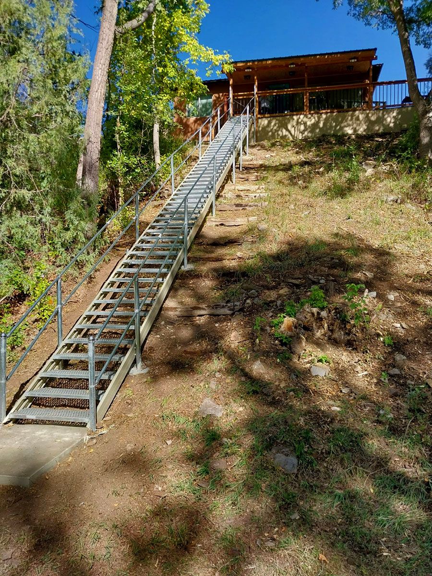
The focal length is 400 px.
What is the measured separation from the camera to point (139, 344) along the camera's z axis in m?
5.19

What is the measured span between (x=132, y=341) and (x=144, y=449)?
1.62m

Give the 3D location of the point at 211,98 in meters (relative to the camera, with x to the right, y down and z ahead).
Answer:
(-0.21, -9.68, 20.41)

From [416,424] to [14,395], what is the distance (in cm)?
486

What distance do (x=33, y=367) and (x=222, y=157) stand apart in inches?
357

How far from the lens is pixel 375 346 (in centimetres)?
499

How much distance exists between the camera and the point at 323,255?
23.4 feet

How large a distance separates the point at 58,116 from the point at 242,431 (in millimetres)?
7037

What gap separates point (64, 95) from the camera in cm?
823

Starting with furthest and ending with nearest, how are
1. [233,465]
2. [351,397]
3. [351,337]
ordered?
[351,337] → [351,397] → [233,465]

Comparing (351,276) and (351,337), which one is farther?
(351,276)

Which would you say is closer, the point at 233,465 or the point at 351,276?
the point at 233,465

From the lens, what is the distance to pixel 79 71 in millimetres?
8336

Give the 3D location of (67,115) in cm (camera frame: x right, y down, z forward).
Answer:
(-302, -351, 815)

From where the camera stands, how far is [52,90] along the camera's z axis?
7.91 metres

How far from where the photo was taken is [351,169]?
11.4 metres

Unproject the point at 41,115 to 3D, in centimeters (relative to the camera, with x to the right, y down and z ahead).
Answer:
(-337, -334, 772)

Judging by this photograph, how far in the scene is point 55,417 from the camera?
4215 mm

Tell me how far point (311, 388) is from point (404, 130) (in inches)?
529

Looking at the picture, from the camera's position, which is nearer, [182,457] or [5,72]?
[182,457]

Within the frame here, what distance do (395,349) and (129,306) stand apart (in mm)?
4051

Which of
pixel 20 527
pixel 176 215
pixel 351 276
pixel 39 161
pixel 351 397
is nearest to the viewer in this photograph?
pixel 20 527

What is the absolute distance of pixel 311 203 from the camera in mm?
9797
